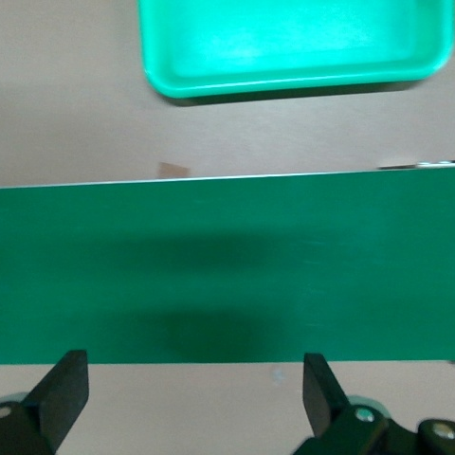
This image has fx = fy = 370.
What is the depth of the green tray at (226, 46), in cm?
29.9
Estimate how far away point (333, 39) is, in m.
0.316
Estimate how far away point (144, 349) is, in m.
0.296
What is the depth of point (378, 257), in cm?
27.4
